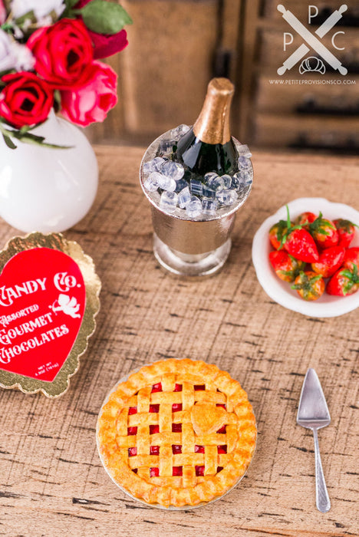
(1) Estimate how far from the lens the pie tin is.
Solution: approximately 4.0 in
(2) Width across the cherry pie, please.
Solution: approximately 0.9 in
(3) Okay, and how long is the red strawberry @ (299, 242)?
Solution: approximately 0.4 in
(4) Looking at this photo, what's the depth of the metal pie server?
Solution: approximately 4.3 in
